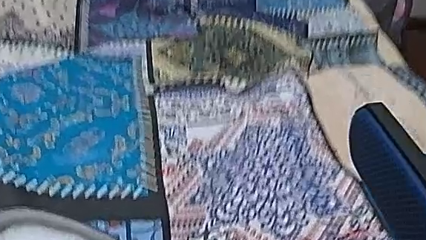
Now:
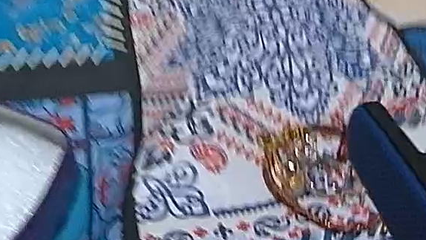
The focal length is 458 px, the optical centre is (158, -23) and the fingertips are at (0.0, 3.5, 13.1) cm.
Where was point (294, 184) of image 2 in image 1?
out of view
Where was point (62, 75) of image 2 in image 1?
[110, 204]
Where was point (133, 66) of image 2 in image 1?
[163, 202]
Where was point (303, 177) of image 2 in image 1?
out of view
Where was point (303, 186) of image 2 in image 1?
out of view
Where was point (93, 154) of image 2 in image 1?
out of view
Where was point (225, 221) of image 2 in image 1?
out of view
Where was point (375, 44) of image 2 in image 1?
[341, 193]
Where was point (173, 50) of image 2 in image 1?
[193, 192]
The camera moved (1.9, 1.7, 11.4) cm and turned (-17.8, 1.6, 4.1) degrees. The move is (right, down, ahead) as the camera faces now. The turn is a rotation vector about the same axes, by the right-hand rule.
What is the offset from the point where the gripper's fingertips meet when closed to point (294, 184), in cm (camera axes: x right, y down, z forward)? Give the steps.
Match in image 1: out of view, so can't triangulate
Depth by eye ≈ 17.7 cm
Right of the camera ≈ 5.9 cm
Down from the camera ≈ 8.9 cm
Offset = (right, down, depth) − fingertips = (5.9, 8.9, 17.7) − (0.0, 3.5, 13.1) = (5.9, 5.4, 4.6) cm
Between the fingers? no
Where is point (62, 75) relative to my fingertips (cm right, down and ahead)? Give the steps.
Match in image 1: (110, 204)
Lens distortion: large, but it mostly cancels out here
Corrected for the turn = (110, 204) rotated by (17.8, -1.6, -4.1) degrees = (112, 49)
Parallax in x = 112 − 62 = 50 px
Pixels from centre = 112 − 158 = -46 px
Depth = (focal length × move right − pixels from centre × move ahead) ÷ parallax = (458 × 1.9 − (-46) × 11.4) ÷ 50 = (870.2 − (-524.4)) ÷ 50 = 1394.6 ÷ 50 = 27.9 cm
Right of the camera ≈ -6.0 cm
Down from the camera ≈ 6.1 cm
Offset = (right, down, depth) − fingertips = (-6.0, 6.1, 27.9) − (0.0, 3.5, 13.1) = (-6.0, 2.6, 14.8) cm
Between the fingers? no
